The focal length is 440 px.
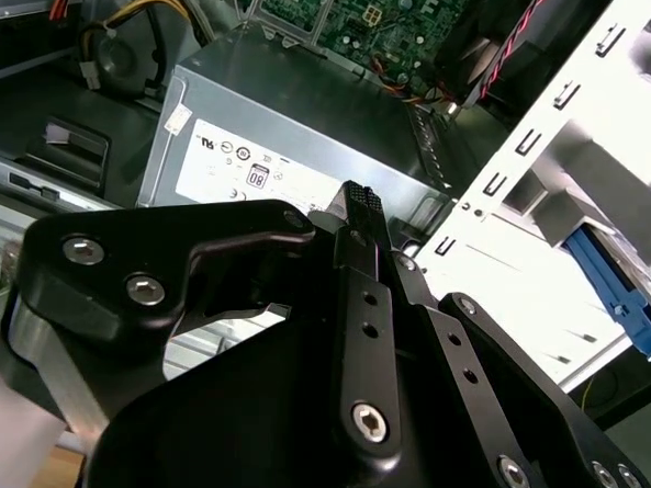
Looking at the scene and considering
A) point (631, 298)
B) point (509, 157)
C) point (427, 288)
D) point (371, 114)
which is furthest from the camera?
point (631, 298)

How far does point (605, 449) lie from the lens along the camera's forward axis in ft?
0.27

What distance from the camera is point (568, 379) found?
20.12 inches

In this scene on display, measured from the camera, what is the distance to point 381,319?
89 millimetres

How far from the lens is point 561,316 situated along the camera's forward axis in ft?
1.50

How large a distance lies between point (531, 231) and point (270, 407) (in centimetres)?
38.9

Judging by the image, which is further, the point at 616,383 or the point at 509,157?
the point at 616,383

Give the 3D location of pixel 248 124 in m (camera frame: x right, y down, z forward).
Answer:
(-0.035, -0.054, 0.197)

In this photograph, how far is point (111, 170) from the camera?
262 mm

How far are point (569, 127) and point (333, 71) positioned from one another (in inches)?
7.68

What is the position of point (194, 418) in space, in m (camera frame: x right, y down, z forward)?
(-0.019, 0.025, 0.062)

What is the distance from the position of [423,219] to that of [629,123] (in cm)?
23.7

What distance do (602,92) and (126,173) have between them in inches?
13.56

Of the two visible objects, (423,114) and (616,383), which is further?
(616,383)

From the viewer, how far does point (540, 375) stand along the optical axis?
0.10 meters

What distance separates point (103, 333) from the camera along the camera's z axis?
68 millimetres

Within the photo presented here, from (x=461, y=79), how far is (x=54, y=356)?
0.695 feet

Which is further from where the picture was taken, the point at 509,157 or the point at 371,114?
the point at 371,114

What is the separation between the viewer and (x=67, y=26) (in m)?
0.29

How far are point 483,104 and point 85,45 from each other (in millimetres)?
282

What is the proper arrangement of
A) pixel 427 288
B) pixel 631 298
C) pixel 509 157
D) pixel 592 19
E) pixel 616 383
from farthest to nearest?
pixel 616 383
pixel 631 298
pixel 509 157
pixel 592 19
pixel 427 288

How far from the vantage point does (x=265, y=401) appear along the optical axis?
70mm

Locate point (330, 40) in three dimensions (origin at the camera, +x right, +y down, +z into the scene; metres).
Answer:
(0.004, -0.142, 0.299)
